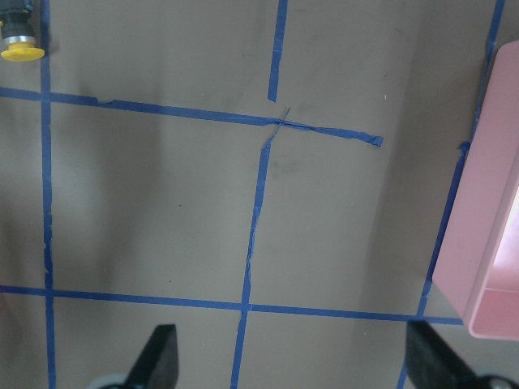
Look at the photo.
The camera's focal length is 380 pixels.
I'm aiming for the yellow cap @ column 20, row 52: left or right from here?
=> left
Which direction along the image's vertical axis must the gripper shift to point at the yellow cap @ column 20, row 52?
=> up
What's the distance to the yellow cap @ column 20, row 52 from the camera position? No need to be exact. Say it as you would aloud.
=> thirty-six centimetres
